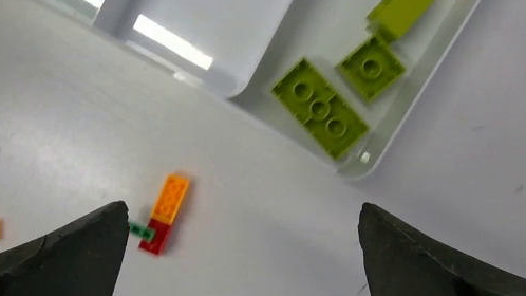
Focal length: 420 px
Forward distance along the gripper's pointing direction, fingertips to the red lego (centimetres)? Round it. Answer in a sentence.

It's 6 centimetres.

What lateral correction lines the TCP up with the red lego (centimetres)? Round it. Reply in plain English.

7 centimetres to the left to line up with the red lego.

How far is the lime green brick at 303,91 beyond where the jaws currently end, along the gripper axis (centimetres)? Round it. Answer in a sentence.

That'd be 13 centimetres.

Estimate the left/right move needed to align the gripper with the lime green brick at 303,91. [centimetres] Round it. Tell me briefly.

4 centimetres to the right, roughly.

